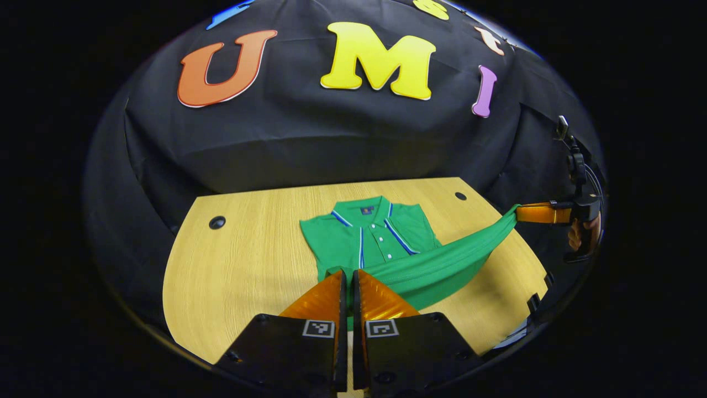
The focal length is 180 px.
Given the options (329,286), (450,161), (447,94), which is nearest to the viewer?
(329,286)

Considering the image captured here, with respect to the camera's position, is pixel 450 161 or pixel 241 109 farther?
pixel 450 161

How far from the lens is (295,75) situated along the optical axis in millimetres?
317

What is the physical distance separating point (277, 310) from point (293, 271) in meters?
0.098

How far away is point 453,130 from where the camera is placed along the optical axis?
49.8 cm

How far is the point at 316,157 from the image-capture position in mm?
494

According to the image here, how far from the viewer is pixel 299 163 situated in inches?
19.41

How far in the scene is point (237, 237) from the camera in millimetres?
352

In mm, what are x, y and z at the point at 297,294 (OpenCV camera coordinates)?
(-97, 190, 268)

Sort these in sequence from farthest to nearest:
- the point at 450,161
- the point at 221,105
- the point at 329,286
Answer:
the point at 450,161
the point at 221,105
the point at 329,286

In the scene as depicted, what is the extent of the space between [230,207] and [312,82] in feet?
1.493

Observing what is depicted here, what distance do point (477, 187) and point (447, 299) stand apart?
28.62 inches

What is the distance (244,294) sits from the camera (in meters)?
0.243

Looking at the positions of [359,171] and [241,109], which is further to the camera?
[359,171]

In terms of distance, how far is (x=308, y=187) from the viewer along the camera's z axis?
55.0 cm

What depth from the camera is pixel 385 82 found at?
1.221 ft

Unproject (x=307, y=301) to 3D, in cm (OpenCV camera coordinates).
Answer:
(-2.8, 7.2, 9.4)

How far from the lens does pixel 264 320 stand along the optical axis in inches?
2.41

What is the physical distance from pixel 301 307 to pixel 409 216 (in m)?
0.423

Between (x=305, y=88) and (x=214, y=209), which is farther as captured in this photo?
(x=214, y=209)

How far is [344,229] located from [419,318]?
0.351 m

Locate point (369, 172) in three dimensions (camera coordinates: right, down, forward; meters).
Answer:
(0.058, -0.114, 0.576)

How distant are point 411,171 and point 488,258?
430 millimetres
